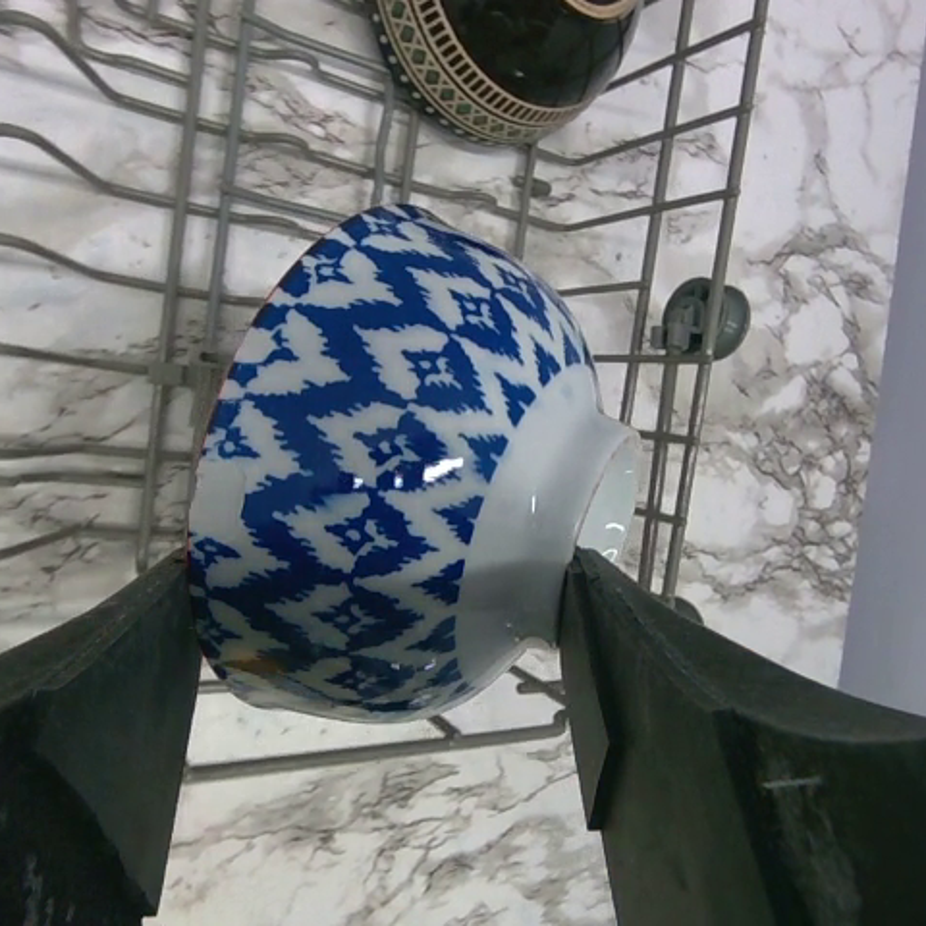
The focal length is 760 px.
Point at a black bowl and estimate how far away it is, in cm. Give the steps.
Pixel: (502, 72)
Opposite edges: (392, 72), (614, 72)
Size in the image = 614 − 392 = 222 px
Actual size ≈ 8.3 cm
Depth = focal length × actual size / size in the image = 760 × 8.3 / 222 = 28.4 cm
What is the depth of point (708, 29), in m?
0.372
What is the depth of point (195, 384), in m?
0.267
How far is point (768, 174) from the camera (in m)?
0.405
